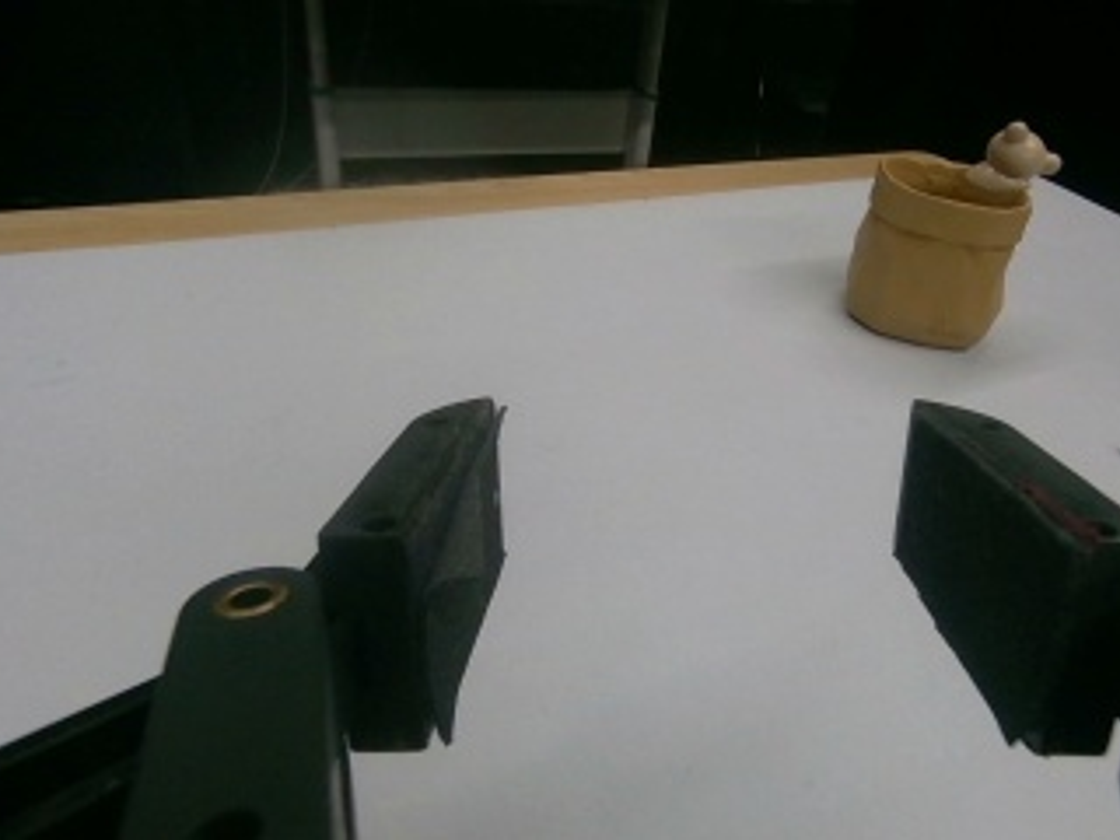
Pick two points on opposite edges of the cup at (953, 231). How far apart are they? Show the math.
Actual size ~ 7.4 cm
Edge pixels: (869, 199), (1013, 254)
Size in the image = sqrt((1013 - 869)**2 + (254 - 199)**2) = 154 px
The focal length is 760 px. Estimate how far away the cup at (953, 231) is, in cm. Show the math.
Depth = focal length * actual size / size in the image = 760 * 7.4 / 154 = 36.5 cm
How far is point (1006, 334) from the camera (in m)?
0.42
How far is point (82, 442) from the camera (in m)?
0.26
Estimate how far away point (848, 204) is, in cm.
55.4
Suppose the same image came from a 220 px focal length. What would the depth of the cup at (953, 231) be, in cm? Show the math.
Depth = focal length * actual size / size in the image = 220 * 7.4 / 154 = 10.6 cm
